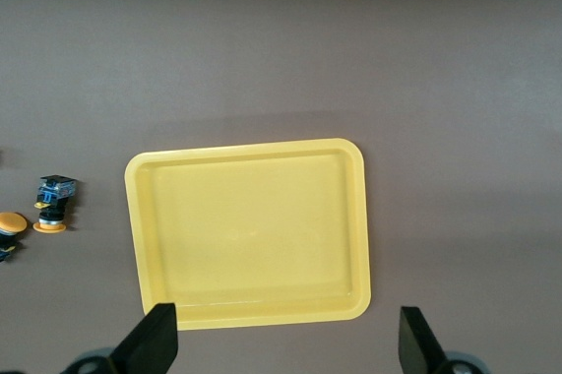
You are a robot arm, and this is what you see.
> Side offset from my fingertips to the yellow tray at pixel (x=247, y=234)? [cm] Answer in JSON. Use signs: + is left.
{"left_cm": 9}
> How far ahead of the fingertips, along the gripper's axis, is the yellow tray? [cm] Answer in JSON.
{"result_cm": 40}
